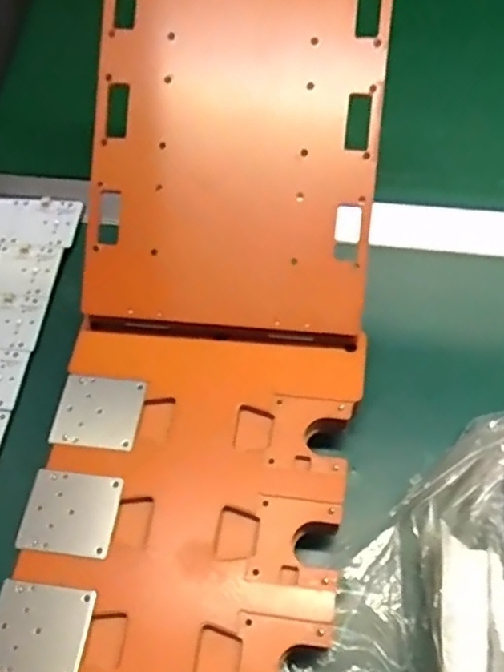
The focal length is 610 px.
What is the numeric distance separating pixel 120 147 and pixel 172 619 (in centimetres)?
26.0

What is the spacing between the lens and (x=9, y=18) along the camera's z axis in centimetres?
60.8

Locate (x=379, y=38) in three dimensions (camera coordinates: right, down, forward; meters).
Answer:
(0.068, -0.154, 0.359)

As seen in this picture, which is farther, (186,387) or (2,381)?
(2,381)

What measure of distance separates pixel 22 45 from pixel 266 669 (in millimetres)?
559

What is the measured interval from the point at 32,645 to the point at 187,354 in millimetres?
175

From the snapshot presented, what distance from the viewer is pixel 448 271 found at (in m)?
0.411

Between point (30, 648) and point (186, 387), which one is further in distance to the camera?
point (186, 387)

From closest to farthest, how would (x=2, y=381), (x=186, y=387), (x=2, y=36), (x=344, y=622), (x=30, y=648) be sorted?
1. (x=30, y=648)
2. (x=344, y=622)
3. (x=186, y=387)
4. (x=2, y=381)
5. (x=2, y=36)

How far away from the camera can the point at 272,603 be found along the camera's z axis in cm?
27.5

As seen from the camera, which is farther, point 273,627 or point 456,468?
point 456,468

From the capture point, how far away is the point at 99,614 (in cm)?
27.7

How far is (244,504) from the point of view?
306mm

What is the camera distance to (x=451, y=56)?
81.9 cm

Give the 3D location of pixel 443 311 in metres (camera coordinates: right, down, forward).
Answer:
(0.122, -0.012, 0.398)

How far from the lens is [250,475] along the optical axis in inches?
12.41

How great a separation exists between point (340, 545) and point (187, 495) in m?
0.092

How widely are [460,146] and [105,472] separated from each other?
777 mm

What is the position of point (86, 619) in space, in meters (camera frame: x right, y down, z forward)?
(-0.080, 0.137, 0.275)

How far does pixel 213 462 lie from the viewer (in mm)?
322

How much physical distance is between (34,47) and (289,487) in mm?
480

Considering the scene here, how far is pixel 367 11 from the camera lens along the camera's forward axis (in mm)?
363

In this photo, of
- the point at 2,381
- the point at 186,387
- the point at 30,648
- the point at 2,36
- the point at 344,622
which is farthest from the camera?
the point at 2,36
